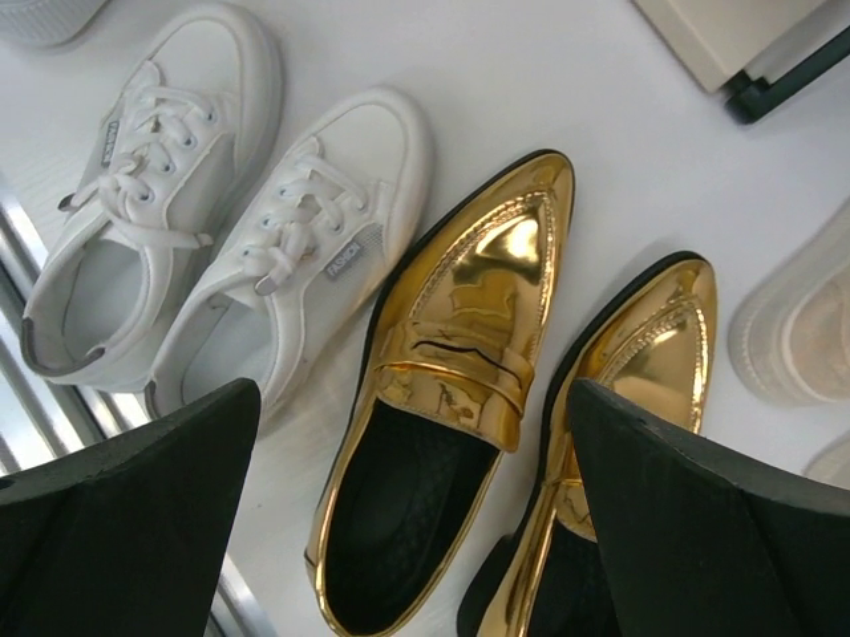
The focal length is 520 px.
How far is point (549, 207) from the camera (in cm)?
30.0
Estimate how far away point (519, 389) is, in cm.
27.8
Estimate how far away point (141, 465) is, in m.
0.087
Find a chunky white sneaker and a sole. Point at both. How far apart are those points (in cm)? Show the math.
Chunky white sneaker: pixel (183, 145), depth ≈ 27.0 cm
Sole: pixel (760, 351), depth ≈ 32.6 cm
Difference in the image plane ≈ 35.6 cm
Depth difference = 32.6 - 27.0 = 5.6 cm
Distance = √(difference in the image plane² + depth difference²) = √(35.6² + 5.6²) = 36.0 cm
